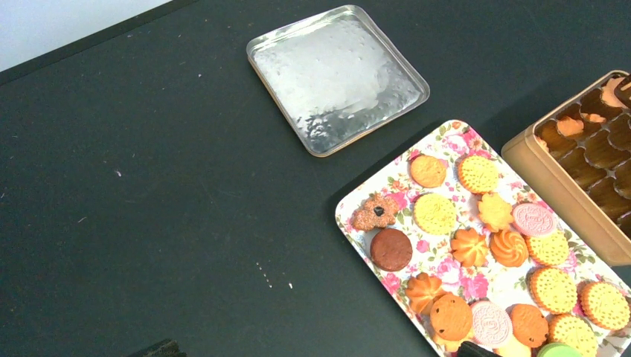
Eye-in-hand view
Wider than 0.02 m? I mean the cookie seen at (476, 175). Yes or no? yes
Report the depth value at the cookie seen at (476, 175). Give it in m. About 0.379 m from the camera.
